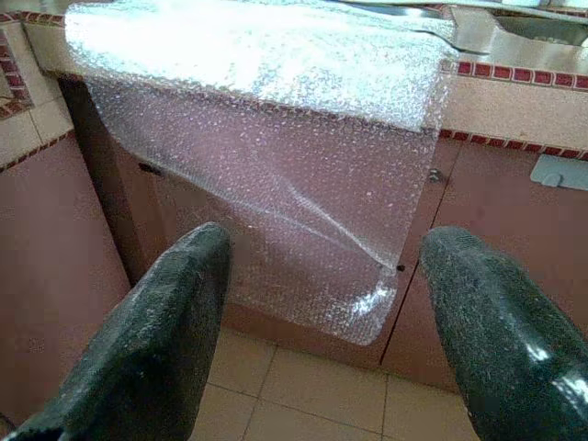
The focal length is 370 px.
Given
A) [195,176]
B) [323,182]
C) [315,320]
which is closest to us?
[323,182]

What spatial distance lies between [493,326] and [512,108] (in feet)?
1.38

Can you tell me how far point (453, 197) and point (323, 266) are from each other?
0.23m

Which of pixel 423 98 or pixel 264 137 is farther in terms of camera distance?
pixel 264 137

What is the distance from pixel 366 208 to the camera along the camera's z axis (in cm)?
50.4

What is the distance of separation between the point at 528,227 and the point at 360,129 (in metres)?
0.32

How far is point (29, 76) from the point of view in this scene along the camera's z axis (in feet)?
1.80

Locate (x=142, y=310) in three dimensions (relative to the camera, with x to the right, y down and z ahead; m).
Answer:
(-0.026, 0.016, 0.064)

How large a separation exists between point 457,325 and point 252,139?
446mm

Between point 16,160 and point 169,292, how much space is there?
63.4 centimetres

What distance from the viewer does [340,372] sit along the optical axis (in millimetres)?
915

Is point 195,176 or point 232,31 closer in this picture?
point 232,31

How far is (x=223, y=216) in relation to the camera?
657 mm

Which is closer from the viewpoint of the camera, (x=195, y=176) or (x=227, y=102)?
(x=227, y=102)

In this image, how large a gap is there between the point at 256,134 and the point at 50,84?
1.177 ft

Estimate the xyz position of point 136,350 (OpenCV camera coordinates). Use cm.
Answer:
(-2.4, 2.1, 5.7)

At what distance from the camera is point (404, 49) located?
393 mm

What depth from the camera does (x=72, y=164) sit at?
0.69m

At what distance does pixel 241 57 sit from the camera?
429 mm

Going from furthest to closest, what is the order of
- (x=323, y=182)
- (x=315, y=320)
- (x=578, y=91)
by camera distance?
(x=315, y=320)
(x=323, y=182)
(x=578, y=91)

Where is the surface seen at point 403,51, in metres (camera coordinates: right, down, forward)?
(0.119, -0.173, 0.391)

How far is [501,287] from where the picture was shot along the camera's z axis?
0.224 feet

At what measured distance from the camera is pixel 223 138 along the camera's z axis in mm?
516
